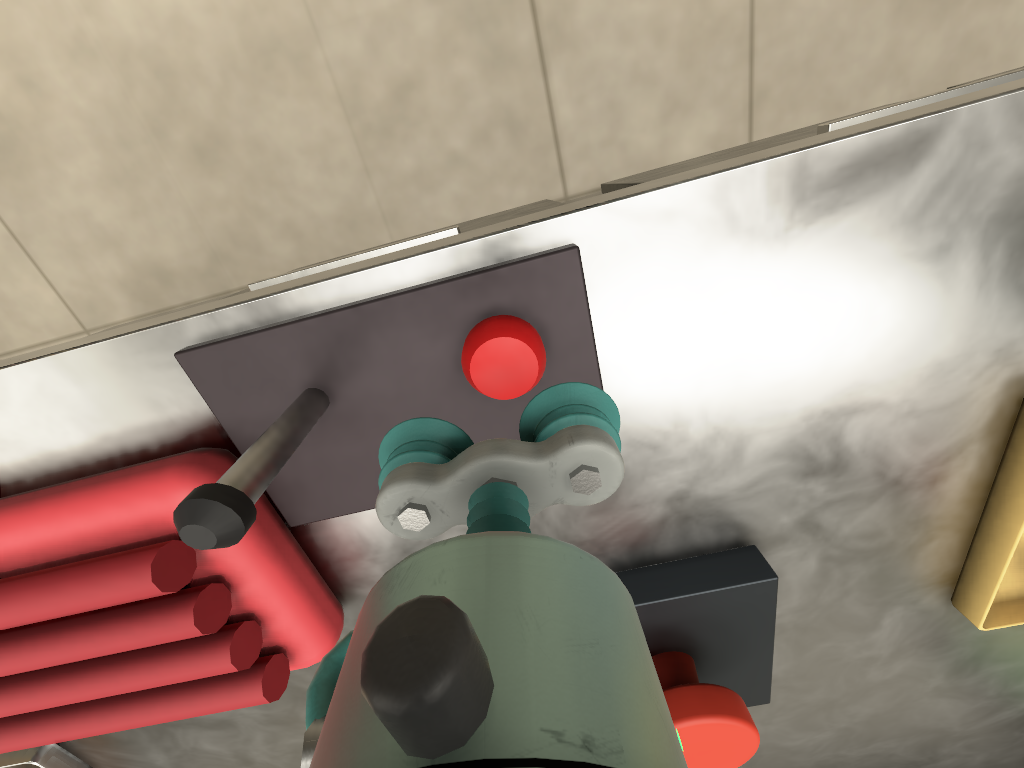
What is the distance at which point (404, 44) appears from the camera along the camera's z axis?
856mm

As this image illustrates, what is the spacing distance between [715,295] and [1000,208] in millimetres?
145

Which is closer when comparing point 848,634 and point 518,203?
point 848,634

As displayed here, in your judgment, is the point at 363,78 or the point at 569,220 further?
the point at 363,78

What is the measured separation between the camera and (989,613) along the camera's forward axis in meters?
0.332

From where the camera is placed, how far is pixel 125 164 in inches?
36.80

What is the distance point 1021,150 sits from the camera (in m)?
0.194

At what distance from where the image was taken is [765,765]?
0.470m

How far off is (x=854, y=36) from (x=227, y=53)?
1.355 m

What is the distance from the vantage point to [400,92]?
35.14 inches

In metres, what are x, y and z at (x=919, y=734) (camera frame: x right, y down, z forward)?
(0.457, 0.393, 0.450)

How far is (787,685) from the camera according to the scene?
396 millimetres

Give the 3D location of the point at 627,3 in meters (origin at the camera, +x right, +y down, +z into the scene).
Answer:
(0.242, -0.797, 0.839)

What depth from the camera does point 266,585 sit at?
0.247m

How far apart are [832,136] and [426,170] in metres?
0.930

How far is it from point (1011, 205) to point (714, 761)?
379 millimetres

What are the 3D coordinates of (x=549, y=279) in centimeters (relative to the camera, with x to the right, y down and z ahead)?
(1.9, -5.2, 20.1)

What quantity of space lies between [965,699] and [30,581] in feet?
2.583

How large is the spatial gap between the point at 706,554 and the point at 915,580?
18.9 centimetres

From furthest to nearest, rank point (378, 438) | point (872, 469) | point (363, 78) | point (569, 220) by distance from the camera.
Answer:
point (363, 78), point (872, 469), point (378, 438), point (569, 220)

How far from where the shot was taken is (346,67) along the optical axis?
870mm

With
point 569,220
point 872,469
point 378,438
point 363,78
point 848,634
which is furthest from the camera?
point 363,78

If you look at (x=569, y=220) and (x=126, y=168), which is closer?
(x=569, y=220)
